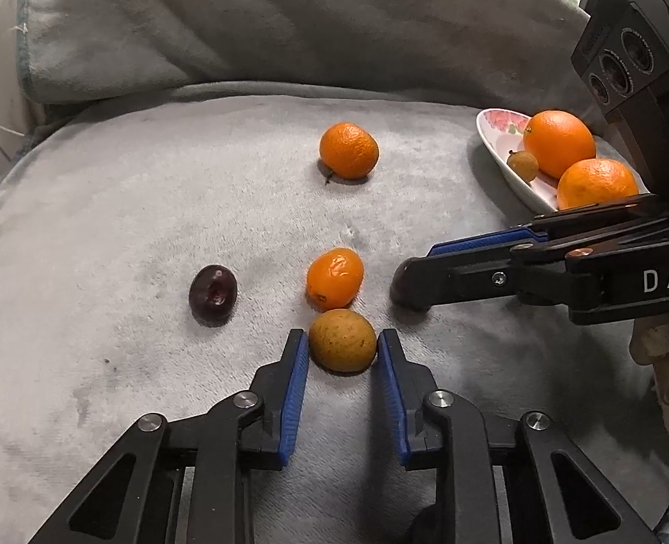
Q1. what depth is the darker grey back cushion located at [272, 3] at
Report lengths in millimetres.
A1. 187 mm

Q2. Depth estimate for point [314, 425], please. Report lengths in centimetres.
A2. 10.9 cm

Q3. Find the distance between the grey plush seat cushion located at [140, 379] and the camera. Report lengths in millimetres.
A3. 107 mm

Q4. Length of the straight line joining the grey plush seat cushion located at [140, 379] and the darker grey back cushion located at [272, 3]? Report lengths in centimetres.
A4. 27.1 cm

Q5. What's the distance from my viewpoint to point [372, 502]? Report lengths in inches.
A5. 3.6 in

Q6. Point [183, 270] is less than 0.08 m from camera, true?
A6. No

